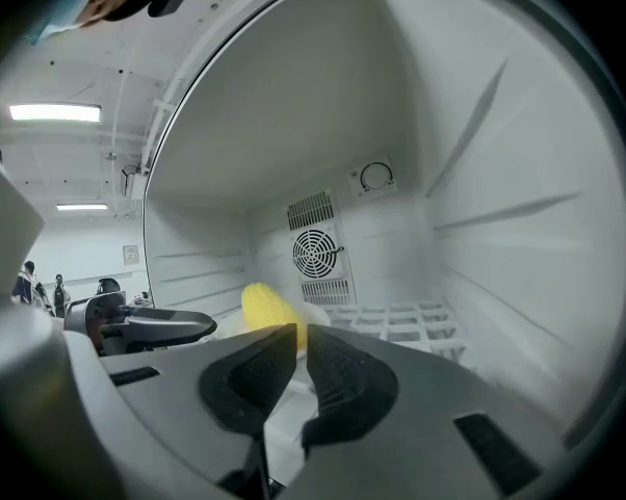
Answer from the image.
Out of the point at <387, 297> and the point at <201, 336>, which is closer in?
the point at <201, 336>
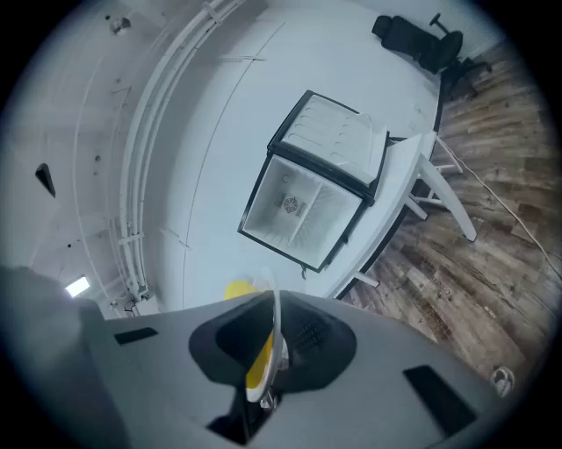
Out of the point at <387, 140> and the point at <239, 210>, which is closer in?
the point at <387, 140>
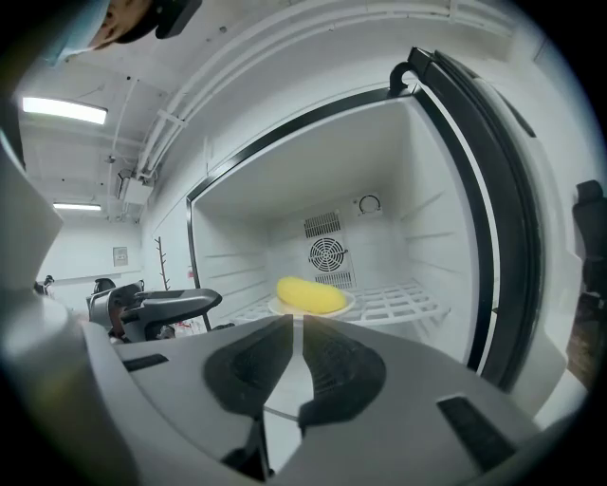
Out of the point at <268, 199> and the point at <376, 120>, which is closer in?
the point at <376, 120>
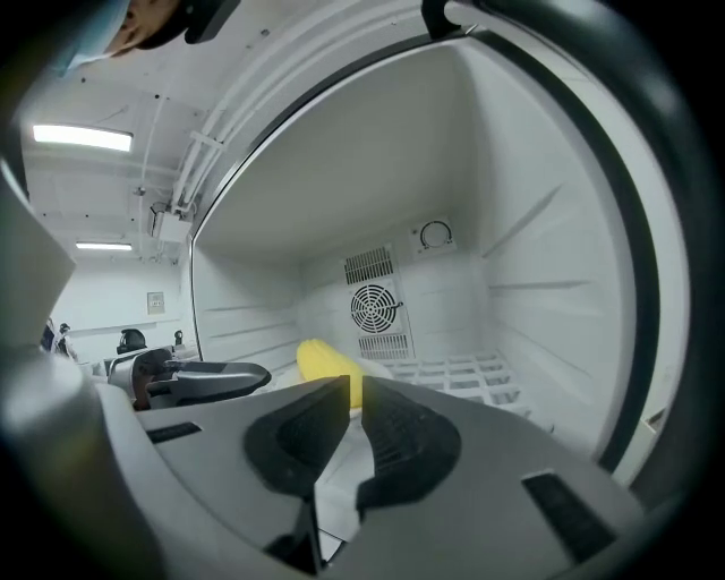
Out of the point at <276, 186> and the point at <440, 231>, which is closer in?
the point at <276, 186>
